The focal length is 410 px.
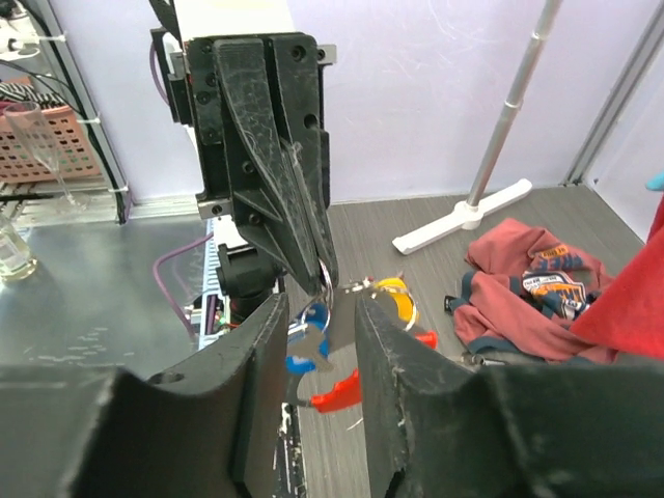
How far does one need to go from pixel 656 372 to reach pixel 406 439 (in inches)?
1.29

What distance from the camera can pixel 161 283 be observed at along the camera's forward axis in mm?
691

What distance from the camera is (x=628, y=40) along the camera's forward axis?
29.64 inches

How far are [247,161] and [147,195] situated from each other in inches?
27.83

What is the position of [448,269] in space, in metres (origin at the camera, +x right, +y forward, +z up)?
(0.221, 0.735, -0.028)

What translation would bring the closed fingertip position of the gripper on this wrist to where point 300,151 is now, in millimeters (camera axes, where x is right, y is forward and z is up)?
(-10, 44, 66)

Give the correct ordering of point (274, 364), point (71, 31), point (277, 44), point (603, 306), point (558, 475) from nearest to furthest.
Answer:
point (558, 475) < point (274, 364) < point (277, 44) < point (603, 306) < point (71, 31)

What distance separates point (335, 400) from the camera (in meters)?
0.25

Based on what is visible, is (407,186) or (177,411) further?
(407,186)

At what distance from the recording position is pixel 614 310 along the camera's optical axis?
0.46 meters

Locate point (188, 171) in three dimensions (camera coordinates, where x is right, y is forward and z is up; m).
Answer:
(-0.274, 0.808, 0.163)

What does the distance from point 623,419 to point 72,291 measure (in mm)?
796

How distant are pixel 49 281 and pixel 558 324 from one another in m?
0.83

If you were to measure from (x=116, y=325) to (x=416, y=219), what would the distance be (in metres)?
0.58

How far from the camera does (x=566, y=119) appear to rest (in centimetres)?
85.9

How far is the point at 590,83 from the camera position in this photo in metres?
0.81

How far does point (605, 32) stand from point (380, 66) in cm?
41.8

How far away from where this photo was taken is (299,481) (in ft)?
1.62

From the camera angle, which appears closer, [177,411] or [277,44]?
[177,411]

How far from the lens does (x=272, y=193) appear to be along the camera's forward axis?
7.41 inches

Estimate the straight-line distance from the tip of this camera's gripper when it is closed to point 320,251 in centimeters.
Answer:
4.0

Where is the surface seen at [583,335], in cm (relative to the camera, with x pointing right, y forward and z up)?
(32.6, 51.2, -10.4)

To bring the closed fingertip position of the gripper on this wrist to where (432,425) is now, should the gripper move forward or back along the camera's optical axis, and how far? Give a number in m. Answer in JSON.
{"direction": "back", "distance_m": 0.099}

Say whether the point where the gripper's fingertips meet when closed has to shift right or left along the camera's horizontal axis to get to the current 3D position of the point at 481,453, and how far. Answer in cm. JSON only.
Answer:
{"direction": "right", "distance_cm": 1.7}

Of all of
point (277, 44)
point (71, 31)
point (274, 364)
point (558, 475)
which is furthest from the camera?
point (71, 31)

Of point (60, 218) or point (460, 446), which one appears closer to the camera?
point (460, 446)

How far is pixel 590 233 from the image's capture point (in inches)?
31.76
